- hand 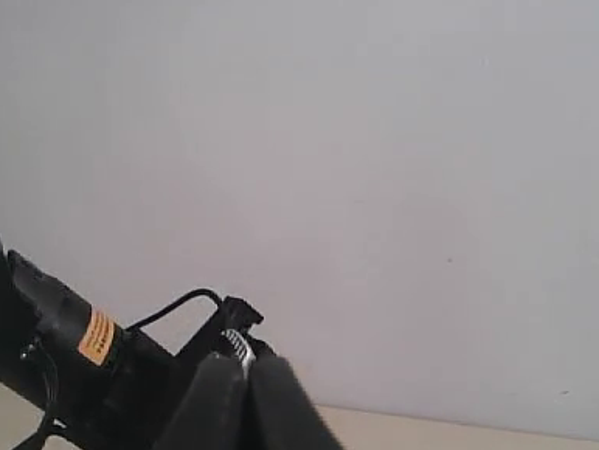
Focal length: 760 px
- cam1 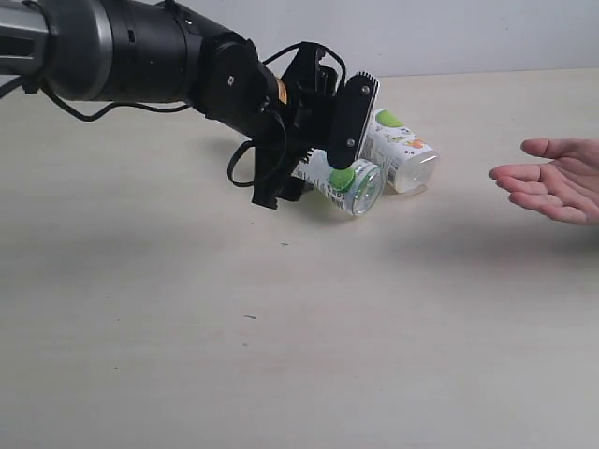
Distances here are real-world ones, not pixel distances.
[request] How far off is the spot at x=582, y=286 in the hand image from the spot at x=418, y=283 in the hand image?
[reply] approx 14.0 centimetres
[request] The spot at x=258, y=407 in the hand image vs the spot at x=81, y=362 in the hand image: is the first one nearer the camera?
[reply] Yes.
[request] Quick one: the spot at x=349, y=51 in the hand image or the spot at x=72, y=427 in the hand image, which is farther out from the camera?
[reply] The spot at x=349, y=51 in the hand image.
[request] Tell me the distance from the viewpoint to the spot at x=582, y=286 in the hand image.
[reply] That's 67.7 centimetres.
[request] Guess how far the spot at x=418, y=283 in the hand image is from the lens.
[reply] Roughly 73.1 centimetres.
